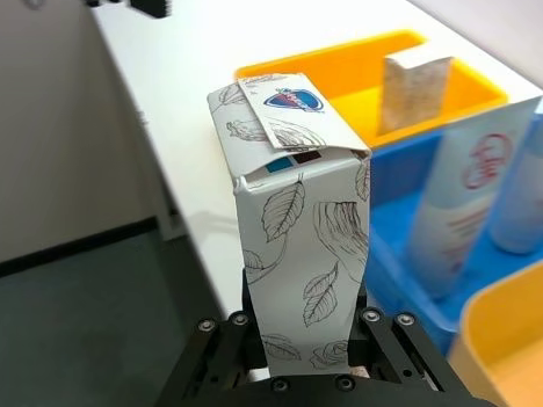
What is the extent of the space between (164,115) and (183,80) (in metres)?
0.08

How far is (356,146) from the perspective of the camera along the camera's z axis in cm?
11.5

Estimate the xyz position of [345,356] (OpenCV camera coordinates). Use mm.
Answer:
(25, 52, 150)

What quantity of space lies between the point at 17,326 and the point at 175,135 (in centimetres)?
99.7

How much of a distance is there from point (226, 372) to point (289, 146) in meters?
0.07

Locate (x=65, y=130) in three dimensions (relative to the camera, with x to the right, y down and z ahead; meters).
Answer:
(-0.516, -0.182, 1.166)

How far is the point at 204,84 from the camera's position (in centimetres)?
65.4

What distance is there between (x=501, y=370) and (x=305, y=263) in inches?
11.28

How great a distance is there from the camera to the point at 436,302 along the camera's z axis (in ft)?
1.27

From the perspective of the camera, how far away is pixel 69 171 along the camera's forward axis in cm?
124.5

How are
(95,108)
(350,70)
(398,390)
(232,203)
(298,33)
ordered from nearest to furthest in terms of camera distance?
(398,390) < (232,203) < (350,70) < (298,33) < (95,108)

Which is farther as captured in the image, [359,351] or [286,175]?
[359,351]

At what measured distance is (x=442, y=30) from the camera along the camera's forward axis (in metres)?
0.72

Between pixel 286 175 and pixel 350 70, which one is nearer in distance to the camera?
pixel 286 175

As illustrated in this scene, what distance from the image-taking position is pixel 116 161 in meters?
1.28

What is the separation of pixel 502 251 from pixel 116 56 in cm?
60.2

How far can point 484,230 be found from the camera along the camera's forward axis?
0.43 m

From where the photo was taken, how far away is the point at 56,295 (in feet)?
4.34

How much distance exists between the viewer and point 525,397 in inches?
12.50

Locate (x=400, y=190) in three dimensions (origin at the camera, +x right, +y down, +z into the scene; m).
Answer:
(0.128, -0.012, 0.450)

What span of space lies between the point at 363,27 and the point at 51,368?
3.589 ft

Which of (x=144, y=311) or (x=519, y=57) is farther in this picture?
(x=144, y=311)

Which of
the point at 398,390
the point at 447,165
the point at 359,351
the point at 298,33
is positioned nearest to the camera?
the point at 398,390
